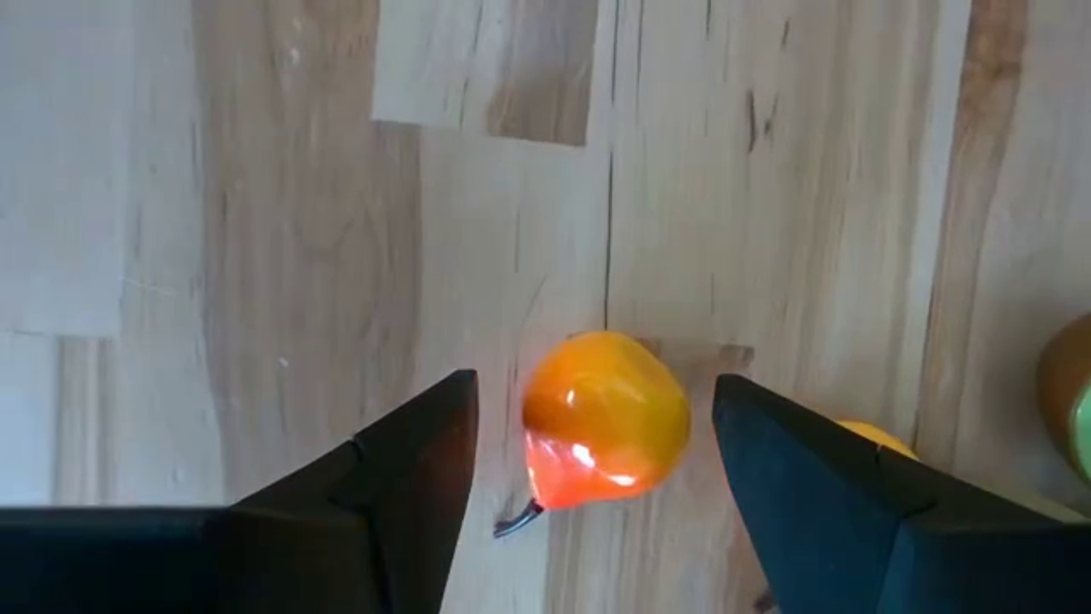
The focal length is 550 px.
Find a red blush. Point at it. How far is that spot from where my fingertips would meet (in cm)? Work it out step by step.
Where the fingertips would meet: at (600, 408), depth ≈ 11.0 cm
Red blush: at (604, 420), depth ≈ 9.4 cm
Forward = object depth − fingertip depth = 9.4 − 11.0 = -1.6 cm
Right of the fingertips ≈ -0.1 cm
Down from the fingertips ≈ -0.1 cm
Total distance = √(forward² + right² + down²) = √((-1.6)² + (-0.1)² + (-0.1)²) = 1.6 cm
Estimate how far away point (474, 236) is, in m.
0.112
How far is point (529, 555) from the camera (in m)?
0.118
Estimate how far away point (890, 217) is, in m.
0.126
